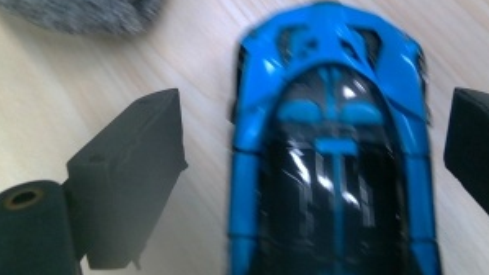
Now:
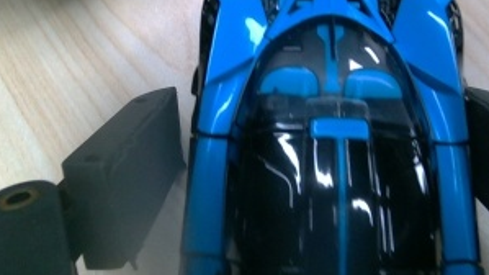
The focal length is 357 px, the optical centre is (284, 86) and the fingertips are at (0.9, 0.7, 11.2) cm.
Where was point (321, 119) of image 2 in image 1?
[323, 139]
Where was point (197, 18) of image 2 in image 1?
[226, 59]
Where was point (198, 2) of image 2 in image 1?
[226, 46]
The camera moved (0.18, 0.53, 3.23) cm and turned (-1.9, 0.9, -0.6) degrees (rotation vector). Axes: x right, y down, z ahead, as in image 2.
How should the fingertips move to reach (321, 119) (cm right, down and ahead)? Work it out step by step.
Same point in image 1: (323, 139)
Lens distortion: small
Corrected for the turn = (323, 139) rotated by (1.9, -0.9, 0.6) degrees = (317, 127)
Shift in y = 127 − 119 = 8 px, too small to triangulate
Depth by eye ≈ 6.7 cm
Right of the camera = (x − centre x) × depth ÷ focal length = (321 − 284) × 6.7 ÷ 357 = 0.7 cm
Down from the camera = (y − centre y) × depth ÷ focal length = (119 − 86) × 6.7 ÷ 357 = 0.6 cm
From the fingertips = (right, down, depth) − fingertips = (0.7, 0.6, 6.7) − (0.9, 0.7, 11.2) = (-0.2, -0.1, -4.5) cm
Would closing now pinch that exact spot? maybe
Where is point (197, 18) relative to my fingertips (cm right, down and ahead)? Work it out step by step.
Same point in image 1: (226, 59)
Lens distortion: small
Corrected for the turn = (226, 59) rotated by (1.9, -0.9, 0.6) degrees = (220, 46)
Shift in y = 46 − 18 = 28 px
Pixels from centre = 46 − 86 = -40 px
Depth = (focal length × move down − pixels from centre × move ahead) ÷ shift = (357 × 0.53 − (-40) × 3.23) ÷ 28 = (189.21 − (-129.2)) ÷ 28 = 318.41 ÷ 28 = 11.4 cm
Right of the camera = (x − centre x) × depth ÷ focal length = (197 − 284) × 11.4 ÷ 357 = -2.8 cm
Down from the camera = (y − centre y) × depth ÷ focal length = (18 − 86) × 11.4 ÷ 357 = -2.2 cm
From the fingertips = (right, down, depth) − fingertips = (-2.8, -2.2, 11.4) − (0.9, 0.7, 11.2) = (-3.7, -2.9, 0.2) cm
Would closing now pinch that exact spot? no
